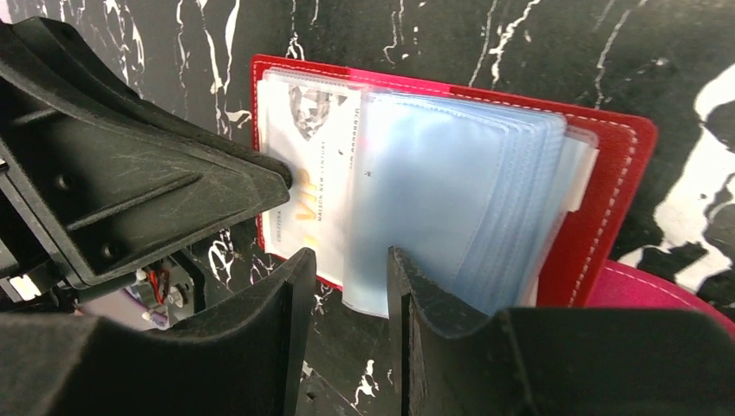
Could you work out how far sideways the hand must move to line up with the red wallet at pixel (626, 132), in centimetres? About 7.5 centimetres to the right.
